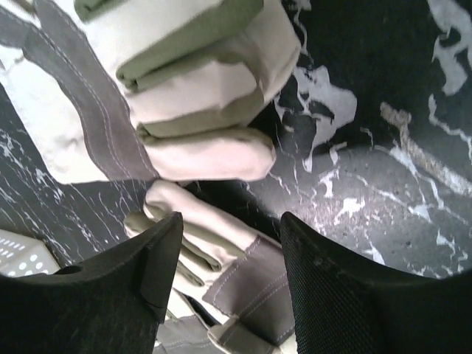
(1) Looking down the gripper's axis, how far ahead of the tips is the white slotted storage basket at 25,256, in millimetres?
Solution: approximately 91 millimetres
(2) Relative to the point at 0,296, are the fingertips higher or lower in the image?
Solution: higher
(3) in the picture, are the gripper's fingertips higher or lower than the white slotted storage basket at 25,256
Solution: higher
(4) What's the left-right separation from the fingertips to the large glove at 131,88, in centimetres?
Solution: left 5.7 centimetres
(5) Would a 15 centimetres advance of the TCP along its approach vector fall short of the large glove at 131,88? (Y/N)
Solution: N
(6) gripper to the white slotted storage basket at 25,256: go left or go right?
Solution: left
